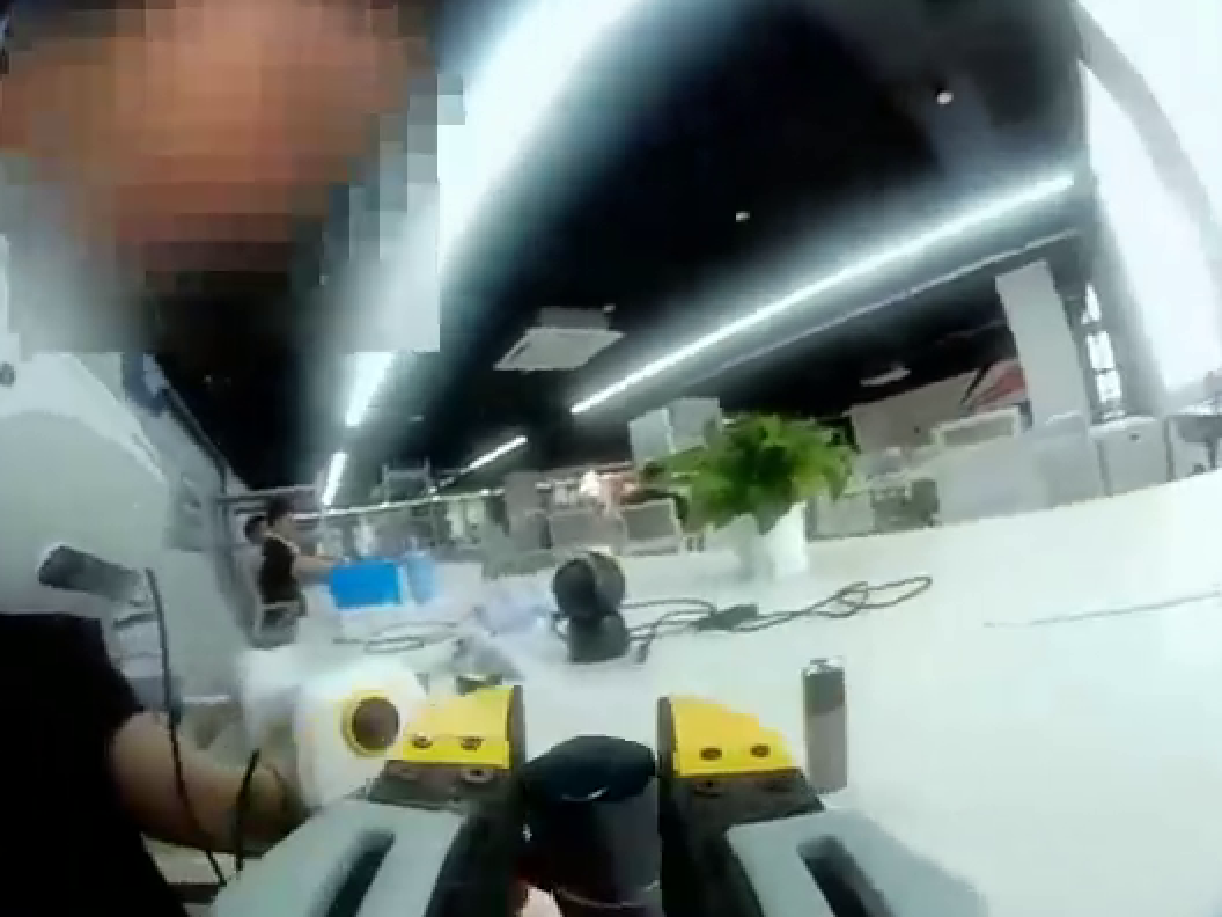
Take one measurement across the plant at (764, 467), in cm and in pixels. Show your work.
True size ≈ 31.2 cm
Edges: (690, 505), (837, 431)
Size in pixels = sqrt((837 - 690)^2 + (505 - 431)^2) = 165 px
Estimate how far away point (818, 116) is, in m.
2.022
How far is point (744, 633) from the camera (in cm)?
57.3
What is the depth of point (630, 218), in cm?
282.1
